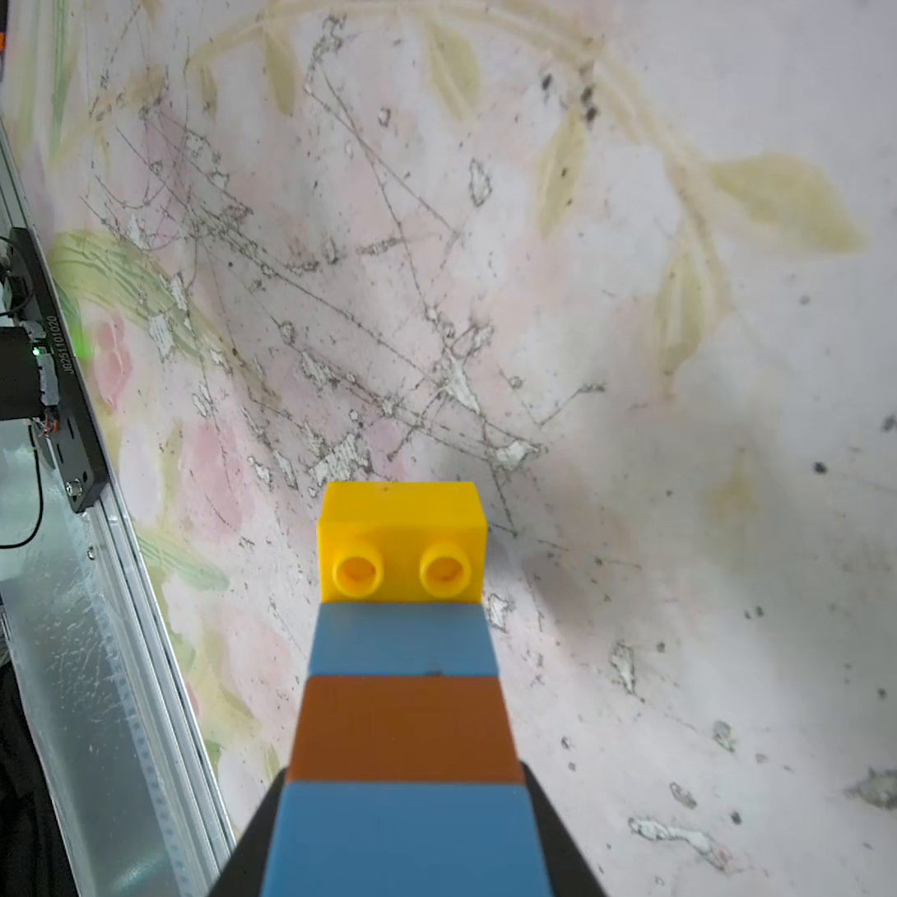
How far are you from the long blue brick seen at (404,896)? Measure from the fingertips. approx. 0.033 m
